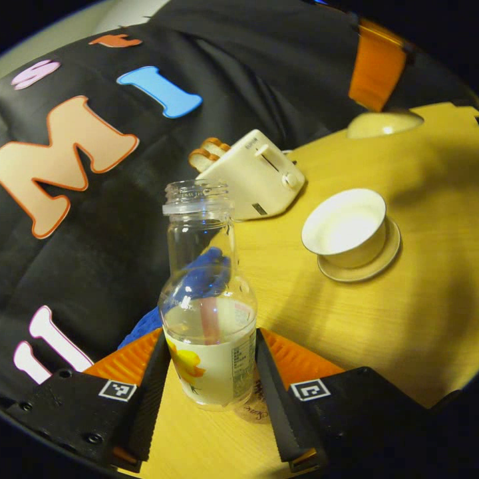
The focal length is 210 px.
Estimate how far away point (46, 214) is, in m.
0.362
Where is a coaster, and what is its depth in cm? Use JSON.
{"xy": [348, 275], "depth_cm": 16.2}
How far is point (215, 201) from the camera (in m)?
0.095
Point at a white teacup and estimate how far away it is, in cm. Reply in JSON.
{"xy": [344, 233], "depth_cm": 16.4}
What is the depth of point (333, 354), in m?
0.125
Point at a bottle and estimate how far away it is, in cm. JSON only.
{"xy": [205, 305], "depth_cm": 9.6}
